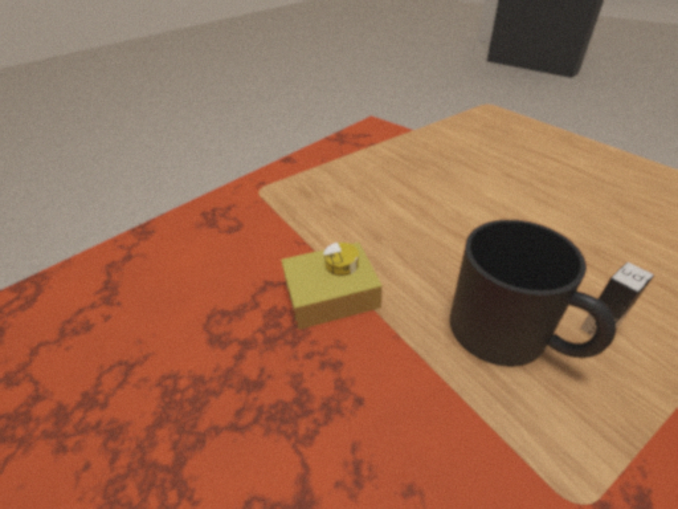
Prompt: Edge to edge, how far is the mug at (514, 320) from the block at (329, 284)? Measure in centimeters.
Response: 5.4cm

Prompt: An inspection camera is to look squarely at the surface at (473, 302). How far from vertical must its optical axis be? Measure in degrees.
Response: 90°

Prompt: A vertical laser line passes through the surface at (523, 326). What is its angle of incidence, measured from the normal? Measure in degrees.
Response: 90°

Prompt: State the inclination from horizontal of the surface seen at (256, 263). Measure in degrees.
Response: 0°

